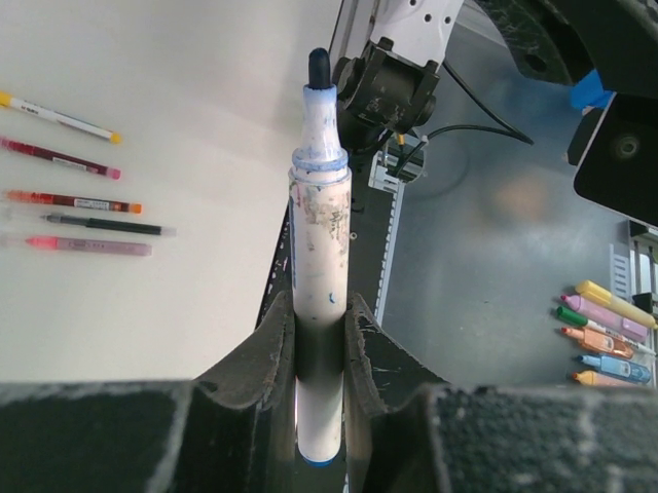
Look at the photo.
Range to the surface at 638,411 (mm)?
33 mm.
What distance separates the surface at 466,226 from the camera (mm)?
557 mm.
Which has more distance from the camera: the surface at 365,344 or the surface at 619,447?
The surface at 365,344.
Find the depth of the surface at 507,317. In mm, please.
538 mm.
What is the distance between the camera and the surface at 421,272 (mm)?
517 mm.
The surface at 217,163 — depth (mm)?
476 mm.
